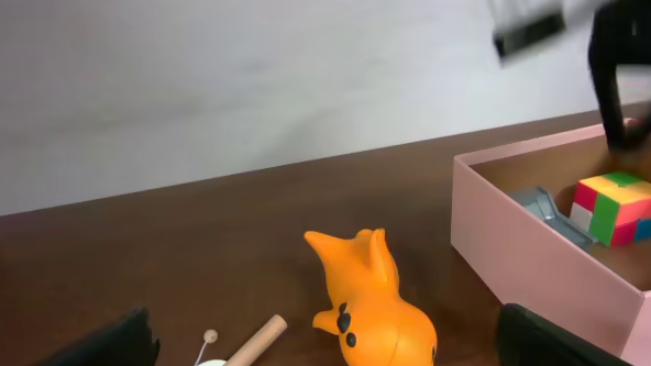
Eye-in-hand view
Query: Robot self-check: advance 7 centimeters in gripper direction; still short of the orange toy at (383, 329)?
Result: yes
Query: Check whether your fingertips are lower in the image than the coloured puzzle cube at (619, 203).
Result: yes
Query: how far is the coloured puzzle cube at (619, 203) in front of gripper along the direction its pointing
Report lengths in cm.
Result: 21.3
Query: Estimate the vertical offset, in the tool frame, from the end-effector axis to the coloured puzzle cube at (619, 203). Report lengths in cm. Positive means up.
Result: -7.2
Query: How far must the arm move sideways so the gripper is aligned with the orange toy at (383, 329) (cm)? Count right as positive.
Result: +3.5
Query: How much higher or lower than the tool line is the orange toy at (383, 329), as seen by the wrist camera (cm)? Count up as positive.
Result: -9.9
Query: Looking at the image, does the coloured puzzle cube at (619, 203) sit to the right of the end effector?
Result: yes
